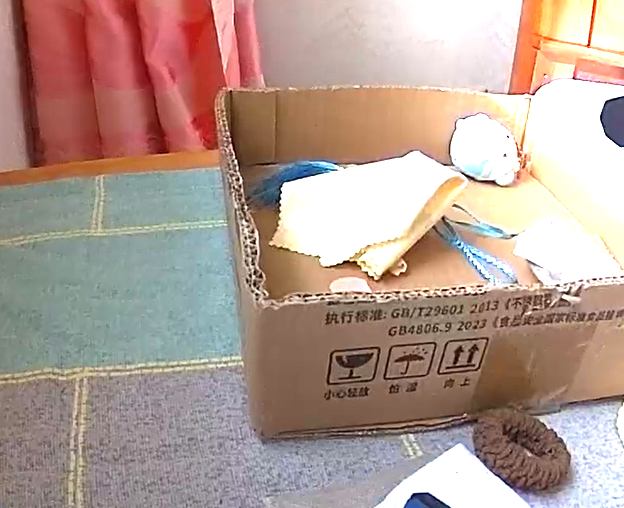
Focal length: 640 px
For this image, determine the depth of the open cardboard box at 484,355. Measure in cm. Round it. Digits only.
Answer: 26
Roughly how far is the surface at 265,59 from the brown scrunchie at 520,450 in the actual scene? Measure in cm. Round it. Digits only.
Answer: 110
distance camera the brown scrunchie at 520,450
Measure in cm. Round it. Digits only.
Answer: 26
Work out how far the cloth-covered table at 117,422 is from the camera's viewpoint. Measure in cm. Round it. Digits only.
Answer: 27
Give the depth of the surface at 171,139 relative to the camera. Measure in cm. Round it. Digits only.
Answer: 85
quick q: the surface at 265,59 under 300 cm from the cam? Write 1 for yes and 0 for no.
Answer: 1
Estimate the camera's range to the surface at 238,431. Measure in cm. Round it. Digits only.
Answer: 27
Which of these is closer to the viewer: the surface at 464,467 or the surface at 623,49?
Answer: surface at 464,467
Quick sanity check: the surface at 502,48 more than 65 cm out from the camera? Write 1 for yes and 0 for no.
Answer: 1
